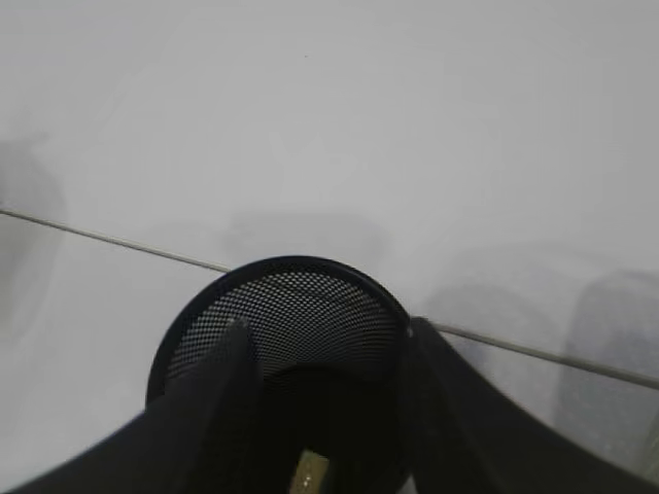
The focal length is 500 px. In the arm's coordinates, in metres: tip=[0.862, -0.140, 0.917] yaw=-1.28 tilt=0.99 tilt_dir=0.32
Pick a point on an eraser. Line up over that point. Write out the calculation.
Eraser: pixel (314, 473)
Going straight down, the gripper lands at: (335, 434)
Offset right in the image ≈ -0.008 m
Offset up in the image ≈ -0.017 m
Image right, in the arm's axes = (cos(yaw), sin(yaw)) = (cos(-1.28), sin(-1.28)) = (0.287, -0.958)
Image up, in the arm's axes = (-sin(yaw), cos(yaw)) = (0.958, 0.287)
Move = offset right · image right + offset up · image up = -0.008 · (0.287, -0.958) + (-0.017) · (0.958, 0.287) = (-0.019, 0.003) m
Goal = tip + move = (0.862, -0.140) + (-0.019, 0.003) = (0.843, -0.137) m
Length of the move = √((-0.019)² + 0.003²) = 0.019 m
Lined up before moving (within 0.02 m)? 0.019 < 0.02, so yes
